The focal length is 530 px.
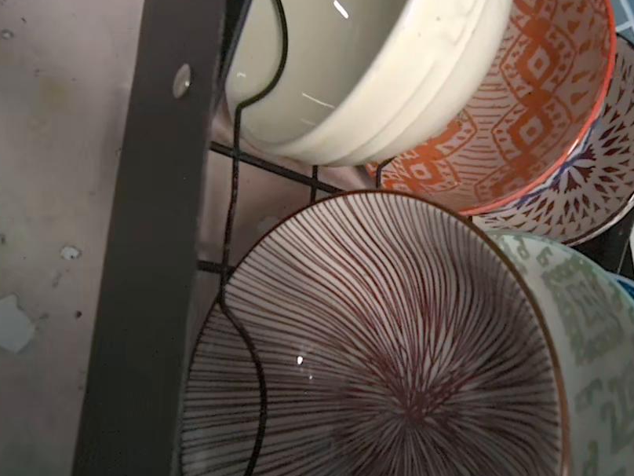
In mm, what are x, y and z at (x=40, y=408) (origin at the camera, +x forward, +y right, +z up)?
(158, -74, -43)

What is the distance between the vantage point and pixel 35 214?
0.548ft

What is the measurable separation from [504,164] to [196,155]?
0.529ft

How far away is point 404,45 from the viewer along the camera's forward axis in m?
0.128

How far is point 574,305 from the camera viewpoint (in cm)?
17.3

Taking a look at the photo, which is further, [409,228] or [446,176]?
[446,176]

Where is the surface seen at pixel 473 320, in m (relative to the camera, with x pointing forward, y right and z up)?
(0.153, 0.048, -0.023)

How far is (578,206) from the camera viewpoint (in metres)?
0.240

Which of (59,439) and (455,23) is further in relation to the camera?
(59,439)

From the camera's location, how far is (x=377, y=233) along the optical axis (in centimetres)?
16.2

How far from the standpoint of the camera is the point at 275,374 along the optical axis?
0.576ft

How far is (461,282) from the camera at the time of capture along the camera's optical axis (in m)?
0.154

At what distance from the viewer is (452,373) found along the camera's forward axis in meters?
0.160

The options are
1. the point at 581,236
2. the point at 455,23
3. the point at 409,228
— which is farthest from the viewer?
the point at 581,236

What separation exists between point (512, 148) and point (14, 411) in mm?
212

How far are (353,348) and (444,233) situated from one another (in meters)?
0.049

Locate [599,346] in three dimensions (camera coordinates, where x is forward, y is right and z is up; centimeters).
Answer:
(16.5, 9.5, -3.4)

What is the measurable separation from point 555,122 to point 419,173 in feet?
0.216

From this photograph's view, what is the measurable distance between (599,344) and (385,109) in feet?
0.337

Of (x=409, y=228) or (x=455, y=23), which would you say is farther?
(x=409, y=228)

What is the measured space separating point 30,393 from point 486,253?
130 mm

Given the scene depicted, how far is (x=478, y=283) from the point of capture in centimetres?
15.0

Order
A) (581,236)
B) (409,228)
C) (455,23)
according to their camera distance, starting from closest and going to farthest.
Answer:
(455,23) → (409,228) → (581,236)
